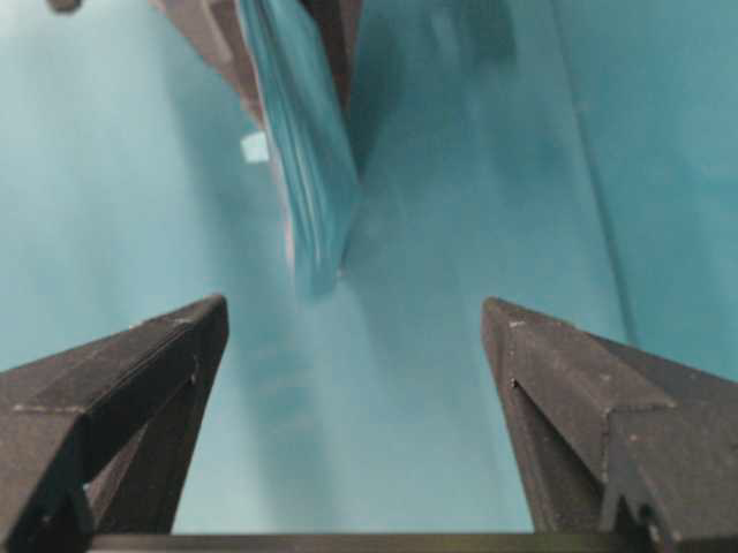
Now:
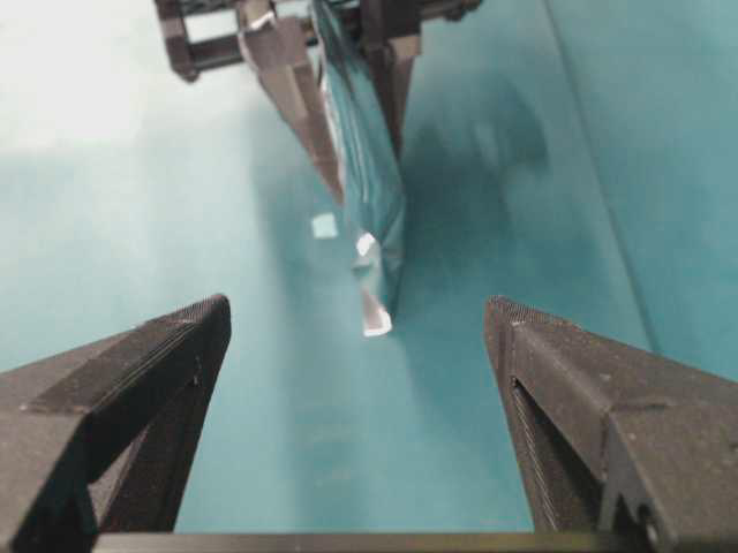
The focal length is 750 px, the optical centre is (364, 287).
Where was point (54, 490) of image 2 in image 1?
on the gripper
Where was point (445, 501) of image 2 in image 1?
[402, 444]
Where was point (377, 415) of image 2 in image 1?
[329, 361]
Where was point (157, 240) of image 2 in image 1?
[60, 170]
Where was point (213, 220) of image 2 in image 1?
[125, 143]
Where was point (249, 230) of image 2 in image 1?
[169, 155]
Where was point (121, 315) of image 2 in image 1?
[32, 263]
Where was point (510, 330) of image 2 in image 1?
on the gripper
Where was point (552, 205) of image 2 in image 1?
[518, 112]
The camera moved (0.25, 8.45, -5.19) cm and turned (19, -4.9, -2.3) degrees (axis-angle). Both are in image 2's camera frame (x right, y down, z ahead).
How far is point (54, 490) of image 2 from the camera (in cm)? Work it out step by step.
Same point in image 1: it moves with the camera, so can't triangulate
Depth by eye ≈ 8.4 cm
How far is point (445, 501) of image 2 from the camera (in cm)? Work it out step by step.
Same point in image 1: (402, 444)
Lens distortion: small
With the camera's turn undone = (402, 444) rotated by (-19, 4.9, 2.3) degrees = (464, 740)
Parallax in y = 740 - 501 = 239 px
Pixels from centre = 740 - 287 = 453 px
Depth = (focal length × move down - pixels from centre × move ahead) / parallax = (750 × 8.45 - 453 × (-5.19)) / 239 = (6337.5 - (-2351.07)) / 239 = 8688.57 / 239 = 36.4 cm
